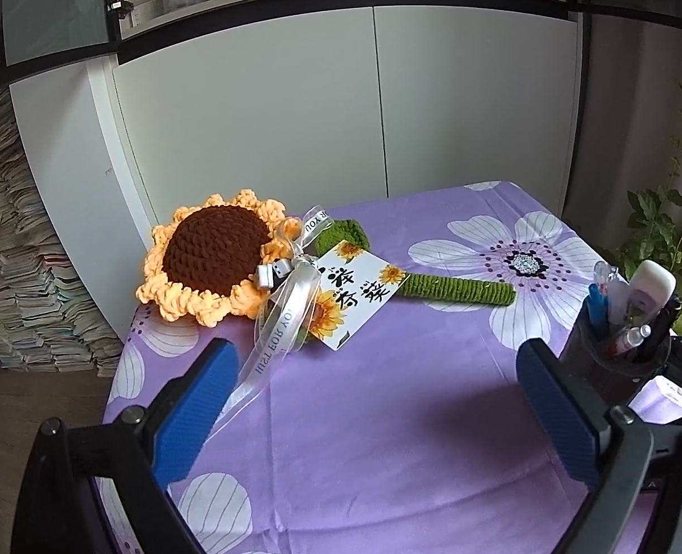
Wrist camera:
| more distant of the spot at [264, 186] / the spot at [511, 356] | The spot at [264, 186]. |
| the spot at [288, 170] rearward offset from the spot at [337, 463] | 44.6 cm. |
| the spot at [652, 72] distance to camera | 41.3 cm. |
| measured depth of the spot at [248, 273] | 35.4 cm. |
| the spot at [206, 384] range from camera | 9.6 cm. |
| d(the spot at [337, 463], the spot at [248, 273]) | 21.0 cm. |
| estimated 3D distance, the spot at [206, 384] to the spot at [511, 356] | 26.1 cm. |
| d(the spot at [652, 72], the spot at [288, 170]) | 85.5 cm. |
